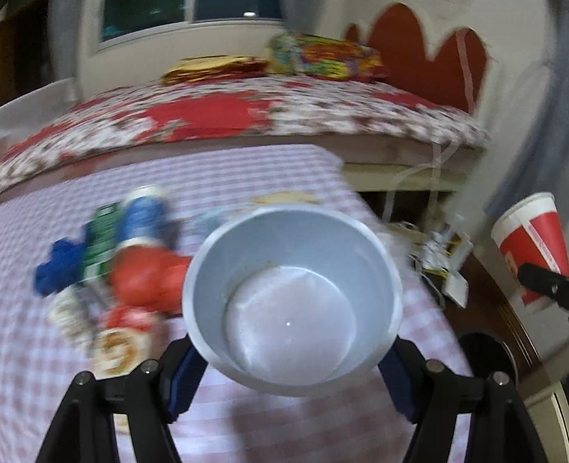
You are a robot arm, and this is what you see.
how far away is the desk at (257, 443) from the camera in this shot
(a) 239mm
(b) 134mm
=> (b)
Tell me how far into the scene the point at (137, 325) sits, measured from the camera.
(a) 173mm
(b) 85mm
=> (a)
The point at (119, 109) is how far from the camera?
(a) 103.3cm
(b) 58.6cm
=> (b)
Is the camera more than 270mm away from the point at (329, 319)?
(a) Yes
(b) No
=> (b)
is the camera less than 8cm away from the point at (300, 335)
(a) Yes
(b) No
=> (b)
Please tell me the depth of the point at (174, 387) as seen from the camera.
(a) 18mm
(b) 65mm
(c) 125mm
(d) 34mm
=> (b)
